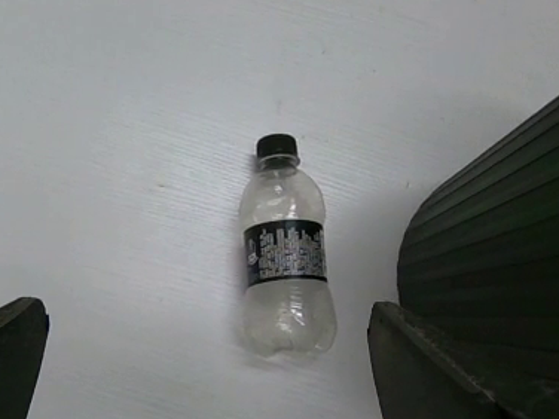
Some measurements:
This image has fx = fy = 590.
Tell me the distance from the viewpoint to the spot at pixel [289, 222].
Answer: About 390mm
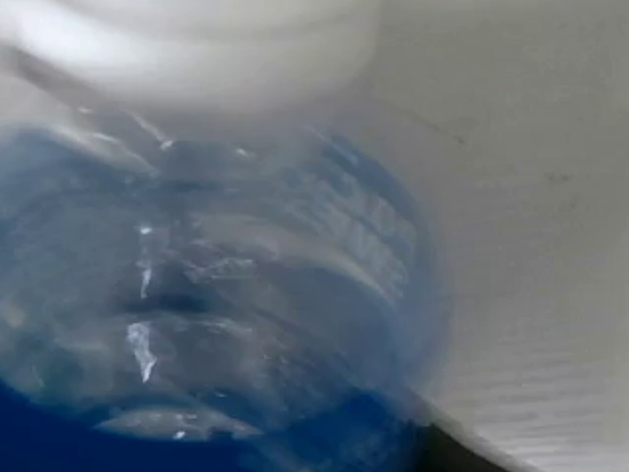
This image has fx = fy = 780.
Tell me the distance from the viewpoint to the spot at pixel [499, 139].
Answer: About 111mm
